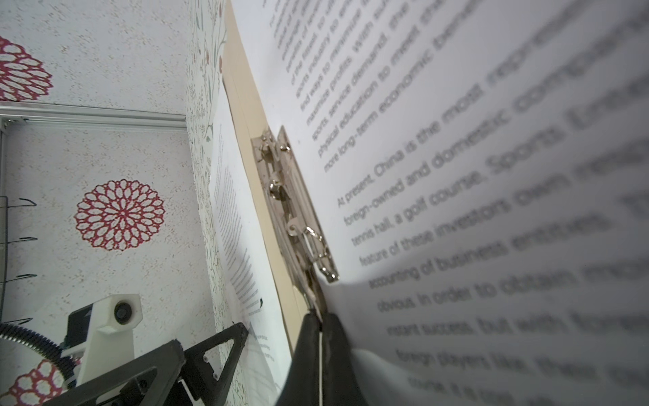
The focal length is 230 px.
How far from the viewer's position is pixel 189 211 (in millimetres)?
639

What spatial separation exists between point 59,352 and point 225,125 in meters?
0.24

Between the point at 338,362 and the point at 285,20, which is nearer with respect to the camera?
the point at 338,362

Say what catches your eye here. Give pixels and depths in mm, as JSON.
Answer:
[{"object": "metal fastener", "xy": [291, 210], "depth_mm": 111}]

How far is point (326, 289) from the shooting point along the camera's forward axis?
9.5 centimetres

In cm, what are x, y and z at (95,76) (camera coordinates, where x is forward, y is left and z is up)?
(49.8, 50.1, 24.8)

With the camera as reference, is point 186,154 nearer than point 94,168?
No

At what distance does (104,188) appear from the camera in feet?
1.84

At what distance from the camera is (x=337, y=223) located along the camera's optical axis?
83 mm

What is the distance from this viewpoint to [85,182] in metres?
0.55

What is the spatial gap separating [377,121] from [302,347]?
6.8 cm

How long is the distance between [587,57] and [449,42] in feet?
0.07

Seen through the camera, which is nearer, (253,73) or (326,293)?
(326,293)

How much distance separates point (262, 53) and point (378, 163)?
99 millimetres

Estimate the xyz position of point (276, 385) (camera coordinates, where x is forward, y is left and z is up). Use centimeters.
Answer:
(16.8, 3.4, -13.1)

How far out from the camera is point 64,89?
1.664 ft

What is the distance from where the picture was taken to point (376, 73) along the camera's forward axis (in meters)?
0.06

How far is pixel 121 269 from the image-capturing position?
53.2 centimetres
